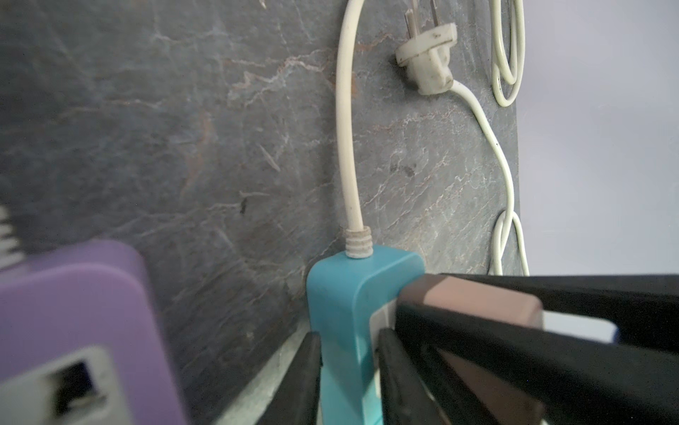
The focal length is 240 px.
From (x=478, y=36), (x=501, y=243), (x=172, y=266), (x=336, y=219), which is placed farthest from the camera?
(x=501, y=243)

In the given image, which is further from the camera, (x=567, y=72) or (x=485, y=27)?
(x=567, y=72)

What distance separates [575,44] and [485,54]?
164 mm

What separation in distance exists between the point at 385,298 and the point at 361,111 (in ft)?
0.291

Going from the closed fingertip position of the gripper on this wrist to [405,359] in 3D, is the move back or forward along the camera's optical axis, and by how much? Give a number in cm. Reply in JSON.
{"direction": "back", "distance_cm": 1.8}

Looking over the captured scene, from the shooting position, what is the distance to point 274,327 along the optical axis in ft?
0.322

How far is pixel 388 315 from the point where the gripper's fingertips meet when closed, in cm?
2.2

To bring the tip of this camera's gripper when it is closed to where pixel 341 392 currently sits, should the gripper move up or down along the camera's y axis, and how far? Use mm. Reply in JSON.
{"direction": "down", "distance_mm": 17}

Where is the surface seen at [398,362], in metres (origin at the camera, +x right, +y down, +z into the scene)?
(0.017, 0.045, 0.074)

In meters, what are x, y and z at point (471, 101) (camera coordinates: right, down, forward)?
(0.110, -0.086, 0.206)

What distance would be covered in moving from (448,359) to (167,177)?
0.106 metres

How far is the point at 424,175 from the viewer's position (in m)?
0.171

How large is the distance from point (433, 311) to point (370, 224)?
6.0 cm

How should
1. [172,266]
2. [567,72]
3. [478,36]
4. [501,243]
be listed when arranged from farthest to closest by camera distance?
[567,72] → [501,243] → [478,36] → [172,266]

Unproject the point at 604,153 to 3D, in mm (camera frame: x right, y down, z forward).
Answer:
(333, -66, 304)

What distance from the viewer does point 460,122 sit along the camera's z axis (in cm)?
20.6

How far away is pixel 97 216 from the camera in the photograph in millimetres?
64

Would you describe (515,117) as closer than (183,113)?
No

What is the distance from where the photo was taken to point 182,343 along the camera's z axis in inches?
3.03

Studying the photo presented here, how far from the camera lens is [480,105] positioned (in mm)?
216

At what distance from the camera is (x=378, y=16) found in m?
0.136

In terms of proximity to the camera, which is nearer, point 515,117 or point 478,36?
point 478,36

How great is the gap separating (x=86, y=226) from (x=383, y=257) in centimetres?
9.7

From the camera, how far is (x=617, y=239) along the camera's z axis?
1.040 feet

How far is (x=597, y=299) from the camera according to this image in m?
0.077

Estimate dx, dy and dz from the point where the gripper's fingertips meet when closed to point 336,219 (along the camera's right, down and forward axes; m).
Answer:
(-0.003, -0.046, 0.024)

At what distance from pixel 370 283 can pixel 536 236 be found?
1.314 feet
